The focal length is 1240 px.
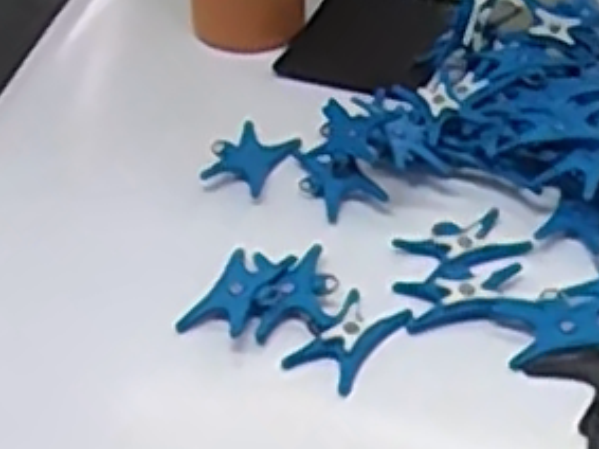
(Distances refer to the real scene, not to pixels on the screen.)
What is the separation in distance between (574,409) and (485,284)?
0.227ft

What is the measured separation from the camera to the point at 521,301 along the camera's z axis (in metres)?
0.482

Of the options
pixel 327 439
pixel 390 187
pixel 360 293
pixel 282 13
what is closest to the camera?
pixel 327 439

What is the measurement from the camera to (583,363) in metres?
0.459

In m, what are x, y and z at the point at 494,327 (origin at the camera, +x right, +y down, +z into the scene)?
(0.074, 0.039, 0.475)

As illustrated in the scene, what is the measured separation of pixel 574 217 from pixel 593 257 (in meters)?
0.023

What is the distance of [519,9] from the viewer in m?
0.628

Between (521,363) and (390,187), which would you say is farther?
(390,187)

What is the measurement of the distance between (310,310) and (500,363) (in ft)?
0.246

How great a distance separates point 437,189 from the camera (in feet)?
1.788

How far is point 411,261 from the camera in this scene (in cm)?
50.9

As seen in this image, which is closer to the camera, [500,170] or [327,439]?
[327,439]

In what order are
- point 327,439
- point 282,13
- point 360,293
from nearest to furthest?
1. point 327,439
2. point 360,293
3. point 282,13

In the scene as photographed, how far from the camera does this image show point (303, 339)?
1.544 ft

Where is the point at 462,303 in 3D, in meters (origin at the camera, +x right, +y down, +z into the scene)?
(0.063, 0.031, 0.484)

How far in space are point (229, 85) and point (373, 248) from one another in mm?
241

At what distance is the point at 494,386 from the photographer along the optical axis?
0.451 meters

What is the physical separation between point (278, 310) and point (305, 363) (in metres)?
0.028

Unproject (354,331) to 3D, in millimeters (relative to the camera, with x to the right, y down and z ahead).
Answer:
(21, 40, 472)

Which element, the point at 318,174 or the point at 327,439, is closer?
the point at 327,439

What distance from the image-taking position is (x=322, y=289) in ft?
1.610

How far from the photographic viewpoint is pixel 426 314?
48.3 centimetres

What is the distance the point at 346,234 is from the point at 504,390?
0.111 metres
